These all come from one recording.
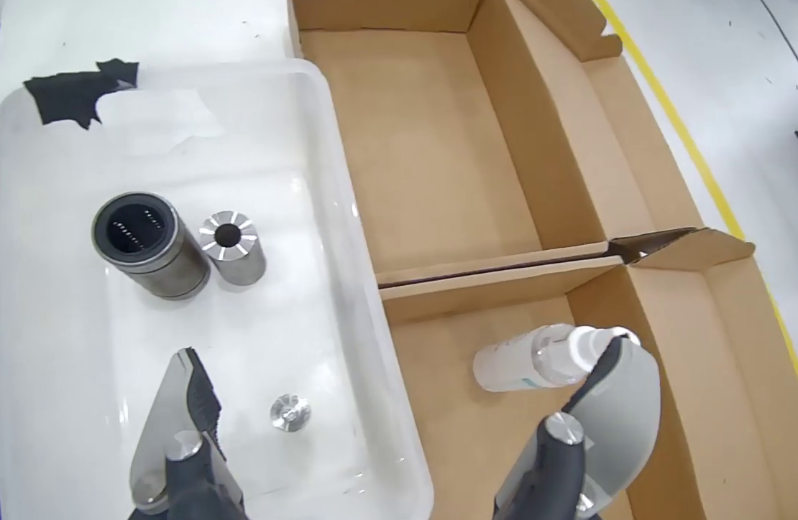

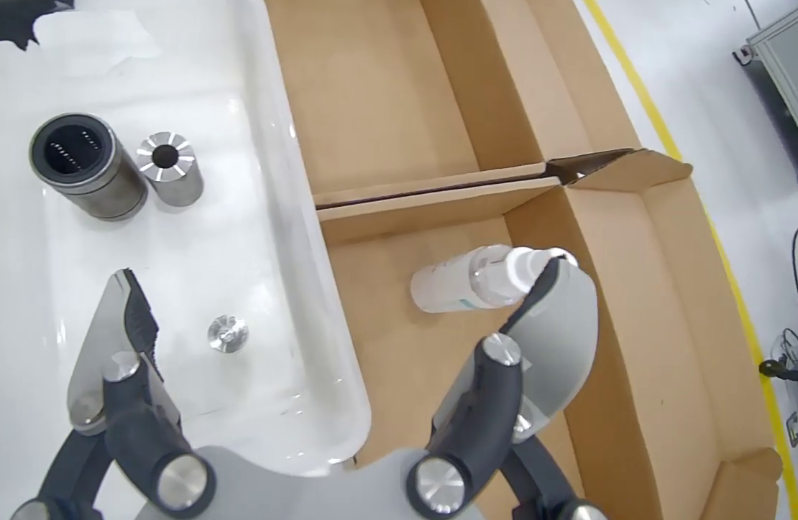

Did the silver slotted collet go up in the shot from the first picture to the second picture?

Yes

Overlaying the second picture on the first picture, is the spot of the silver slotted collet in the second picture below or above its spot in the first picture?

Above

